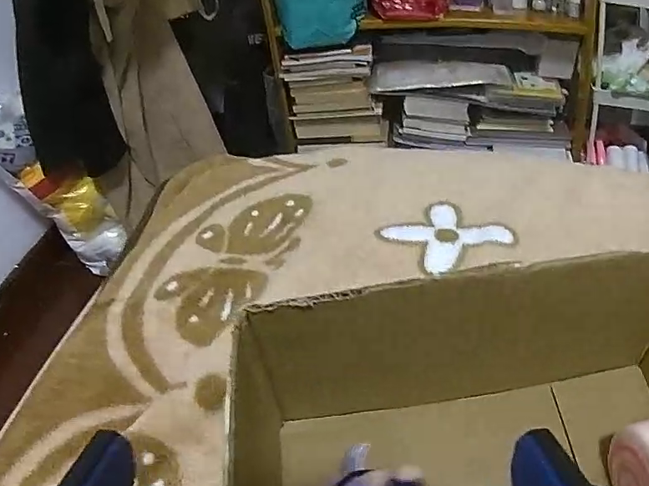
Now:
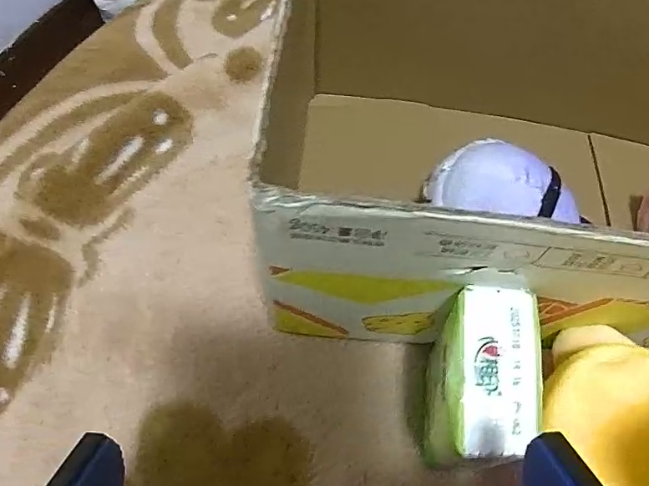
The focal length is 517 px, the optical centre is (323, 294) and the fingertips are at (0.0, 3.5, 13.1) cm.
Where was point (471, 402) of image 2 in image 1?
out of view
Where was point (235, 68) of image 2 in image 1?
[205, 400]
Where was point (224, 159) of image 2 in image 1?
out of view
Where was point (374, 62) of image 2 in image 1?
[330, 392]
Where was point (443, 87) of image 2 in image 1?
[403, 391]
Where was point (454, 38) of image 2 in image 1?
[399, 360]
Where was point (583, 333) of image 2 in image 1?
out of view
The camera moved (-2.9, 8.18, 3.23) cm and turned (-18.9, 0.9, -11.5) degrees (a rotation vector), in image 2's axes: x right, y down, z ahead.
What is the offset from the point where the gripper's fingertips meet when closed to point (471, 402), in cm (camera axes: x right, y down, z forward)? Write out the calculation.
In image 1: out of view, so can't triangulate
Depth by eye ~ 14.5 cm
Right of the camera ~ 4.3 cm
Down from the camera ~ 3.2 cm
Offset = (right, down, depth) - fingertips = (4.3, 3.2, 14.5) - (0.0, 3.5, 13.1) = (4.3, -0.3, 1.4) cm
If I closed now, would that point be between the fingertips? maybe
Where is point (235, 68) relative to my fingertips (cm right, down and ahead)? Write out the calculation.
In image 1: (205, 400)
Lens distortion: too large to triangulate
Depth by eye ~ 30.0 cm
Right of the camera ~ -5.6 cm
Down from the camera ~ -14.2 cm
Offset = (right, down, depth) - fingertips = (-5.6, -14.2, 30.0) - (0.0, 3.5, 13.1) = (-5.6, -17.7, 16.9) cm
If I closed now, would that point be between the fingertips? no
